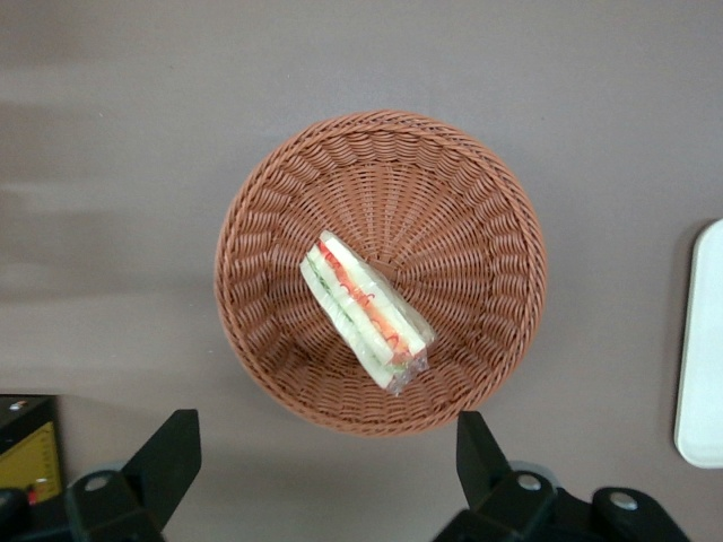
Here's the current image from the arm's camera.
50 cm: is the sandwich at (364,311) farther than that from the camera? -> Nope
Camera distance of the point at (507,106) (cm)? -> Approx. 41.1 cm
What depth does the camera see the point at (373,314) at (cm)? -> Approx. 34.5 cm
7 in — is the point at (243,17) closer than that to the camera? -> Nope
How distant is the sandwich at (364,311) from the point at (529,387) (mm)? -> Approx. 225 mm
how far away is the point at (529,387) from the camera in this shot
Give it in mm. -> Approx. 461 mm
